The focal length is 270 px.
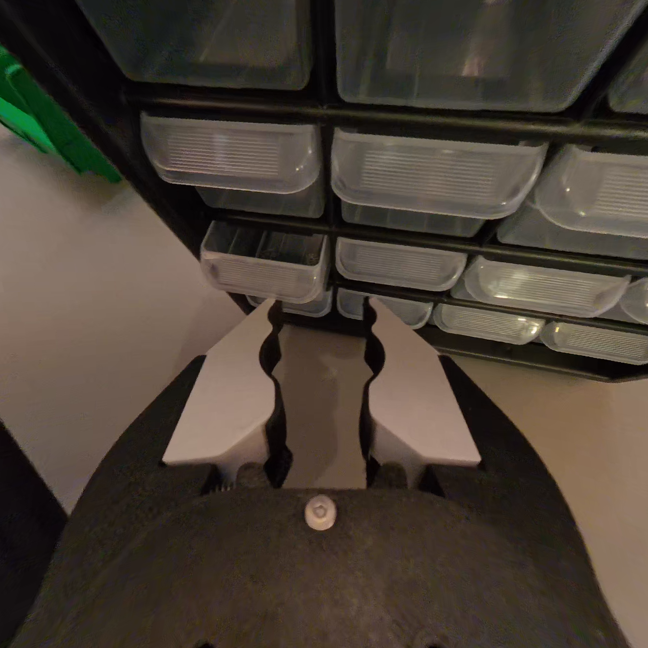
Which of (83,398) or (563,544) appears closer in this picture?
(563,544)

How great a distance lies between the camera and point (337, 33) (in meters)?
0.056

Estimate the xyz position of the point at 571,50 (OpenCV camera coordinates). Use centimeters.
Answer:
(4.7, -5.1, 5.1)

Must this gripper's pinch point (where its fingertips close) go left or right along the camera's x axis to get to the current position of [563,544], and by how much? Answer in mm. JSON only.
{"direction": "right", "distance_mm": 43}

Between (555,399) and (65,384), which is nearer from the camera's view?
(555,399)

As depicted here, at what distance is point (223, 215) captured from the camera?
12.1 centimetres

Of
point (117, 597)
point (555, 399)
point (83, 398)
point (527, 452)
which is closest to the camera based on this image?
point (117, 597)

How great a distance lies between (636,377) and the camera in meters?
0.157

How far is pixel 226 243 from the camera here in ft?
0.420

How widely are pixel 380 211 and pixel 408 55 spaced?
4.7 cm

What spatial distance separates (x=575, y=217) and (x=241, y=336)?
10.6 centimetres

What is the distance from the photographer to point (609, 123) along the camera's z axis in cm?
6.1

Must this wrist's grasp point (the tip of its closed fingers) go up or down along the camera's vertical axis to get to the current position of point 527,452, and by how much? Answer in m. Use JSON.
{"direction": "down", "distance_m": 0.045}

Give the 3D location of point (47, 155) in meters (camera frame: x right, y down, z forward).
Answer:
(-0.316, -0.193, 0.311)

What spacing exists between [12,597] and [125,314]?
7.58 inches

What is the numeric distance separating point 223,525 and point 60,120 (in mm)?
334

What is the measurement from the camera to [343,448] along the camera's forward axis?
0.187 m

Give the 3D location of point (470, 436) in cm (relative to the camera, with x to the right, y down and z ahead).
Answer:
(3.6, 2.8, 6.7)

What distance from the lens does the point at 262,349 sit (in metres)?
0.095

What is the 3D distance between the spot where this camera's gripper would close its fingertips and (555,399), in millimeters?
177

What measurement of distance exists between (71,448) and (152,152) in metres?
0.225

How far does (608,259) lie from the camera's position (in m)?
0.099

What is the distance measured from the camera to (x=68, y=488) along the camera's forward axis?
0.189 m

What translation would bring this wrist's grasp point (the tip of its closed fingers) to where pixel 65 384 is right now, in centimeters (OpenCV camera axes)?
(-20.6, 6.3, 6.4)

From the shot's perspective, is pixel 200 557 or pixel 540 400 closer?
pixel 200 557

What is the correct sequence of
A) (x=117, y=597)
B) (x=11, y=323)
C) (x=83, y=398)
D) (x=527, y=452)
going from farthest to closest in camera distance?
(x=11, y=323)
(x=83, y=398)
(x=527, y=452)
(x=117, y=597)

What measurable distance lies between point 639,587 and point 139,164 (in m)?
0.315
